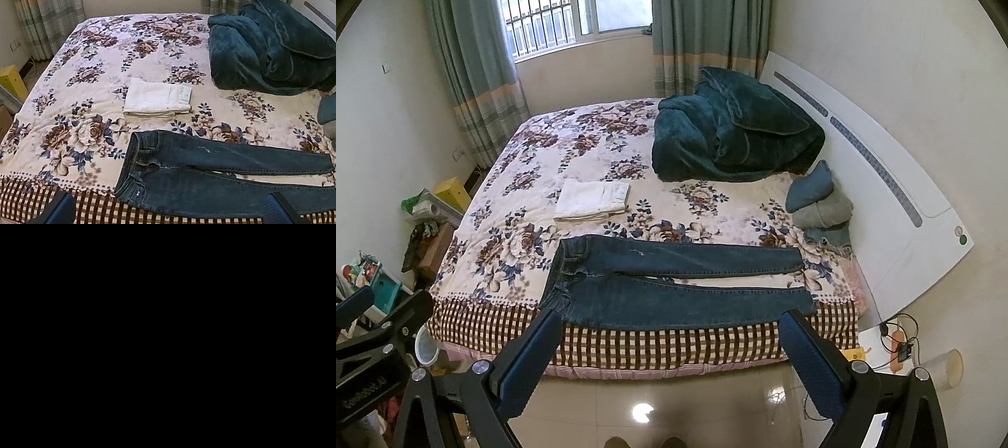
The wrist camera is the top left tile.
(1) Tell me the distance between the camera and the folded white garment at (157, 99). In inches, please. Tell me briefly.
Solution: 37.8 inches.
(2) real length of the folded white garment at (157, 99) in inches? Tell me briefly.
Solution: My estimate is 11.2 inches.
